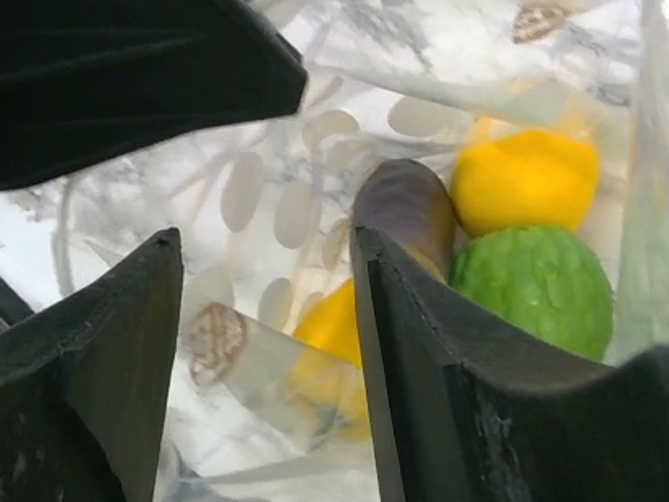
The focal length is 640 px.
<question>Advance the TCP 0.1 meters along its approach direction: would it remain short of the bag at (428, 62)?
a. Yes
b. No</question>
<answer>a.</answer>
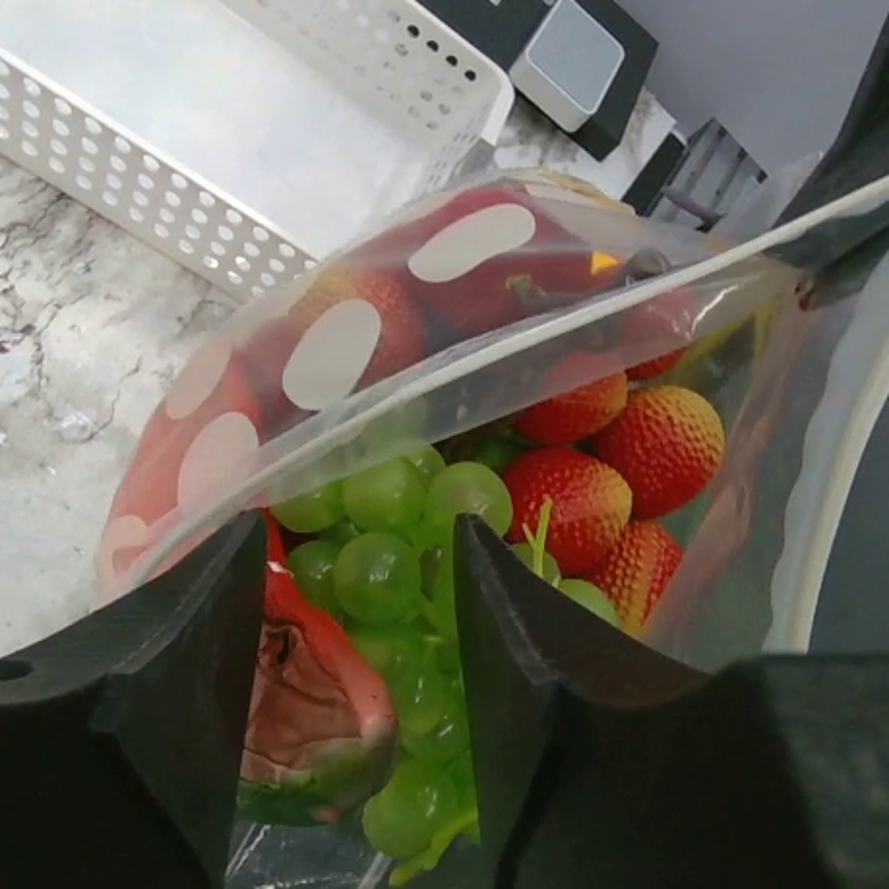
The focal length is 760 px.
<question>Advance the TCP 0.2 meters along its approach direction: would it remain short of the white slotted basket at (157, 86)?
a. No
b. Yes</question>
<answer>b.</answer>
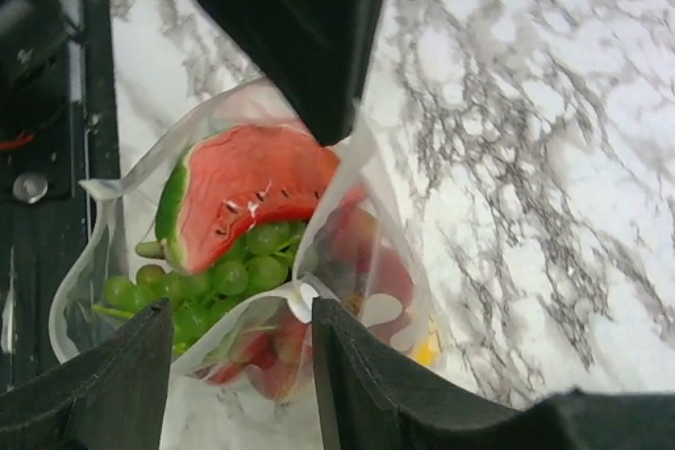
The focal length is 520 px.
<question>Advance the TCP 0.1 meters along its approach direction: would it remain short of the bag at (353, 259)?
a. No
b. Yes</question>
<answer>a.</answer>
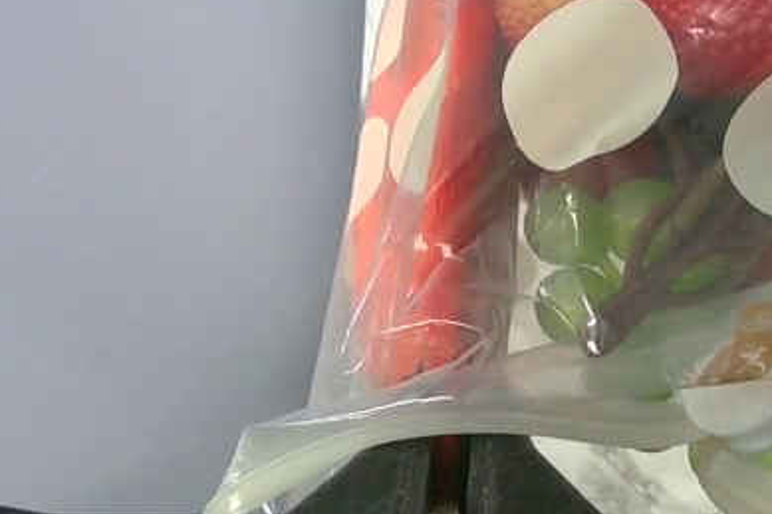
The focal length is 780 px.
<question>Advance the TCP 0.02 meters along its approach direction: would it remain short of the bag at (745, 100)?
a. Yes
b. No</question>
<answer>a.</answer>
